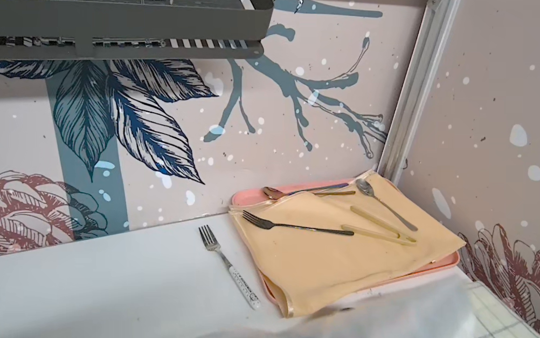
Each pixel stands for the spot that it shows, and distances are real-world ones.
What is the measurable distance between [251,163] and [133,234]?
0.813 ft

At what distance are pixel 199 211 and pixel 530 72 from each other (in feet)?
1.994

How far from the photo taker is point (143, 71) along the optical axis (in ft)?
1.838

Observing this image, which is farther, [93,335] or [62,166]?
[62,166]

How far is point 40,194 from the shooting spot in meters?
0.579

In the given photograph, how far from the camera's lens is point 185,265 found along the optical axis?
22.81 inches

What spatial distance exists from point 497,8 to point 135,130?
624 mm

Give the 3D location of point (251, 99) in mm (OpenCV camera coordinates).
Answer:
(-33, -118, 659)

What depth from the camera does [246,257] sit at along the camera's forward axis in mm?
609

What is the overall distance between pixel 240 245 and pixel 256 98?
247mm

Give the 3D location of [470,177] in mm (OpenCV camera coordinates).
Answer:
(379, 15, 675)

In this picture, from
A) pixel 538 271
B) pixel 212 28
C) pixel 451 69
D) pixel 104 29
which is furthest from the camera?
pixel 451 69

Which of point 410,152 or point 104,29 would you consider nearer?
point 104,29

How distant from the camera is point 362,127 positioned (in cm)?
80.6

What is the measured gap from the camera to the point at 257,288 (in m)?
0.558

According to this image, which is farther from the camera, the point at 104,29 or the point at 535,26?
the point at 535,26

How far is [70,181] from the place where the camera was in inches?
23.15

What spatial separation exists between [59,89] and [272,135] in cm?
36.3

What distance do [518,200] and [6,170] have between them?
2.651ft

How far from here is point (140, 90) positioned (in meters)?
0.572

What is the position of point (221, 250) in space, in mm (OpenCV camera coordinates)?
(-81, 129, 610)

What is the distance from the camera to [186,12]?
14.47 inches

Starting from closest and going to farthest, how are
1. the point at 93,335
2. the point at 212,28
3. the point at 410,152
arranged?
the point at 212,28
the point at 93,335
the point at 410,152
